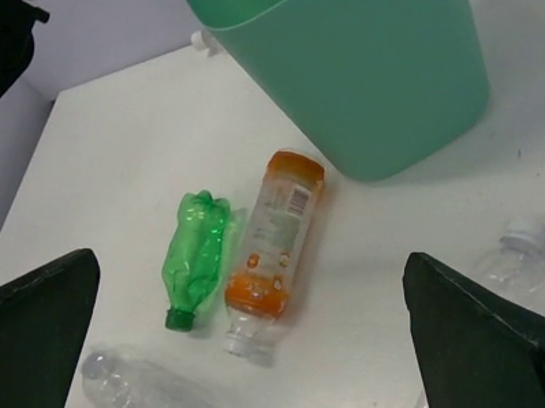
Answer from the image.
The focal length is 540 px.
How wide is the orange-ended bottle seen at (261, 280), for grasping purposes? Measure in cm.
Roughly 5.7 cm.
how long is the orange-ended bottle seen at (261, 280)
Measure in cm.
Roughly 21.1 cm.
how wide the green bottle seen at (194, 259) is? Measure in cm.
Roughly 6.3 cm.
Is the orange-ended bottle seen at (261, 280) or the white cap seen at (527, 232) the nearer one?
The white cap.
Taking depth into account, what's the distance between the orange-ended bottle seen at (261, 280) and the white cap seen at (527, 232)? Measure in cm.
Roughly 23.7 cm.
